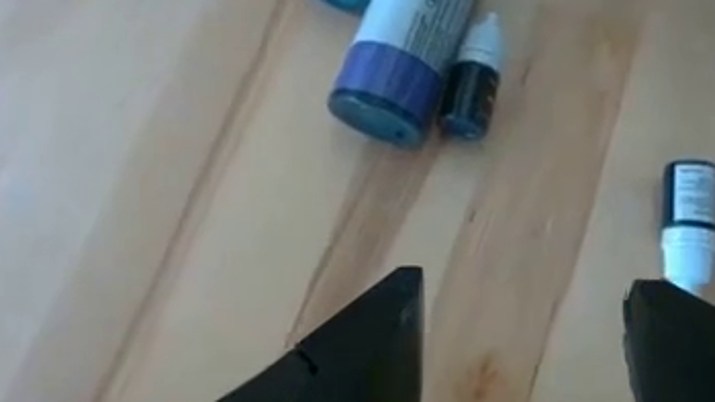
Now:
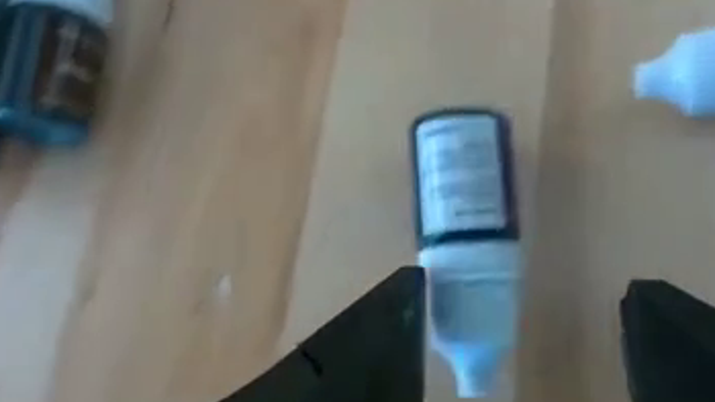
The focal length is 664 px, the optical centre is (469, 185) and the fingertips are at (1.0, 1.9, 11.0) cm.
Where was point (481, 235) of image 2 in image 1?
[702, 225]
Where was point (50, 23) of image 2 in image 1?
[480, 74]
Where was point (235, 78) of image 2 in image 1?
[561, 118]
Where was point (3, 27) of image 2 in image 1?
[454, 73]
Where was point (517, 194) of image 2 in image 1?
out of view
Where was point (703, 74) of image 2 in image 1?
out of view
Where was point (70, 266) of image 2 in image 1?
[464, 201]
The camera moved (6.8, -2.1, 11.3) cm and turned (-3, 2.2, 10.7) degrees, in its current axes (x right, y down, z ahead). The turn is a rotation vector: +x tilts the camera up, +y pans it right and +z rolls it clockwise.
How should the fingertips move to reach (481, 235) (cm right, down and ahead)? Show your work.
In image 1: (702, 225)
Lens distortion: small
With the camera's turn undone = (702, 225) rotated by (3, -2.2, -10.7) degrees = (674, 149)
Shift in x = 674 - 481 = 193 px
Pixels from centre = 674 - 469 = 205 px
Depth = (focal length * move right - pixels from centre * move ahead) / shift = (664 * 6.8 - 205 * 11.3) / 193 = (4515.2 - 2316.5) / 193 = 2198.7 / 193 = 11.4 cm
Right of the camera = (x - centre x) * depth / focal length = (481 - 469) * 11.4 / 664 = 0.2 cm
Down from the camera = (y - centre y) * depth / focal length = (235 - 185) * 11.4 / 664 = 0.9 cm
Offset = (right, down, depth) - fingertips = (0.2, 0.9, 11.4) - (1.0, 1.9, 11.0) = (-0.8, -1.0, 0.4) cm
Would the fingertips close on that exact spot? maybe
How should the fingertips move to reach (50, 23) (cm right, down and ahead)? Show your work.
In image 1: (480, 74)
Lens distortion: small
With the camera's turn undone = (480, 74) rotated by (3, -2.2, -10.7) degrees = (430, 40)
Shift in x = 430 - 50 = 380 px
Pixels from centre = 430 - 469 = -39 px
Depth = (focal length * move right - pixels from centre * move ahead) / shift = (664 * 6.8 - (-39) * 11.3) / 380 = (4515.2 - (-440.7)) / 380 = 4955.9 / 380 = 13.0 cm
Right of the camera = (x - centre x) * depth / focal length = (50 - 469) * 13.0 / 664 = -8.2 cm
Down from the camera = (y - centre y) * depth / focal length = (23 - 185) * 13.0 / 664 = -3.2 cm
Offset = (right, down, depth) - fingertips = (-8.2, -3.2, 13.0) - (1.0, 1.9, 11.0) = (-9.2, -5.1, 2.0) cm
Would the fingertips close on that exact spot? no
